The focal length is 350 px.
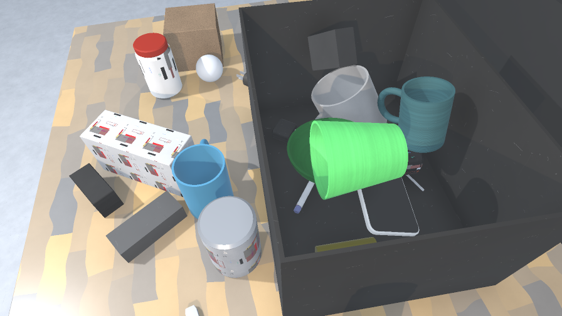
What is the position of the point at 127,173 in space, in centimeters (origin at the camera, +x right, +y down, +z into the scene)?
(-26.2, 2.6, 58.9)

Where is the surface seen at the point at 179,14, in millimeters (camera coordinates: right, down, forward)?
(-218, -307, 740)

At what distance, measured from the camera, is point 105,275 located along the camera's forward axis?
0.501 m

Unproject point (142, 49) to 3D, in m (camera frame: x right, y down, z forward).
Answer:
(-0.254, -0.200, 0.634)

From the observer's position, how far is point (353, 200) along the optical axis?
1.854 feet

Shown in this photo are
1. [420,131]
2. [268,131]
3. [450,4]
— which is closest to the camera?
[420,131]

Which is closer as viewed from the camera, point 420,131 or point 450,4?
point 420,131

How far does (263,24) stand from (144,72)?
27.1 centimetres

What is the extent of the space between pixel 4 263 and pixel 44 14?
1690 millimetres

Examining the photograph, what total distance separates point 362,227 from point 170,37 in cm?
52.8

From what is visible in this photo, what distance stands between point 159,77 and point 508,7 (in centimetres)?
70.3

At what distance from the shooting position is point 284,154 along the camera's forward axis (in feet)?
2.053

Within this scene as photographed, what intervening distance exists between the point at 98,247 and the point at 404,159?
18.12 inches

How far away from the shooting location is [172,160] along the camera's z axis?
1.673 feet

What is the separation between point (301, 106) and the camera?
27.56 inches

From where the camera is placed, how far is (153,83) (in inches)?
27.03

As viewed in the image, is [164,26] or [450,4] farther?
[450,4]

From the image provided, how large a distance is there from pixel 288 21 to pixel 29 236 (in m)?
0.530

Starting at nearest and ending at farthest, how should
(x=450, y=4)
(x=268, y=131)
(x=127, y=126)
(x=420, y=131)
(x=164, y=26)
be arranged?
(x=420, y=131) < (x=127, y=126) < (x=268, y=131) < (x=164, y=26) < (x=450, y=4)

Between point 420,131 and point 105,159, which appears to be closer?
point 420,131

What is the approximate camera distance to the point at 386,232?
1.428 feet

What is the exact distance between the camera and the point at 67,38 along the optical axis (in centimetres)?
201.2

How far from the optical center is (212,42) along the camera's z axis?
0.731 metres
